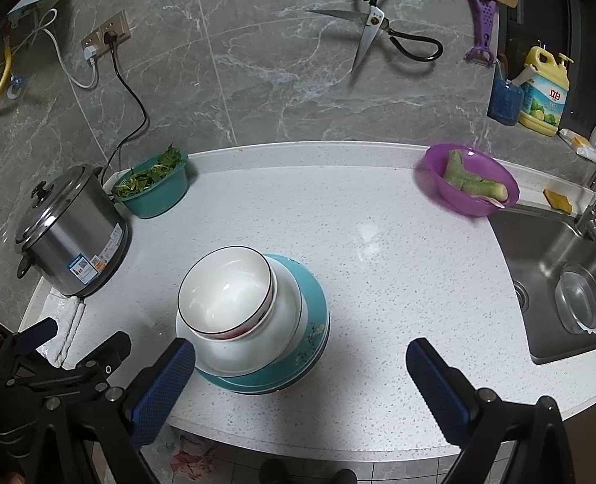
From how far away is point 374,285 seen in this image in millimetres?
354

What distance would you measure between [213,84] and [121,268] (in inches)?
16.99

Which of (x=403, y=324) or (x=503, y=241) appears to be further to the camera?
(x=503, y=241)

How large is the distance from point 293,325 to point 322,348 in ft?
0.211

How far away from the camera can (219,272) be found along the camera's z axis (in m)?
0.292

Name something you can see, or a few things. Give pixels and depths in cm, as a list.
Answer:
- speckled white table [383,278]: 36.0 cm

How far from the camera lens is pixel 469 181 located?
421 millimetres

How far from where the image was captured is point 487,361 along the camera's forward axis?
0.249 m

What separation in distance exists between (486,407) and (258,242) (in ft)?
1.338

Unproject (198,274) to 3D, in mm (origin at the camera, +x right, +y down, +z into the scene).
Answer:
(-116, 37, 280)

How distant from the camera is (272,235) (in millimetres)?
442

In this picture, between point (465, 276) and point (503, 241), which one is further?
point (503, 241)

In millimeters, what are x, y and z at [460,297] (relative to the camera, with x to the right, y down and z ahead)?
(243, 77, 320)

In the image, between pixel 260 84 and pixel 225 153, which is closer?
pixel 260 84

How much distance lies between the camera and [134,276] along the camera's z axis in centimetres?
42.1

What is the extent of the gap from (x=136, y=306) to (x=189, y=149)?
1.328ft

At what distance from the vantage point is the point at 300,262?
0.397m

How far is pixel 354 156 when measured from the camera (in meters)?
0.546
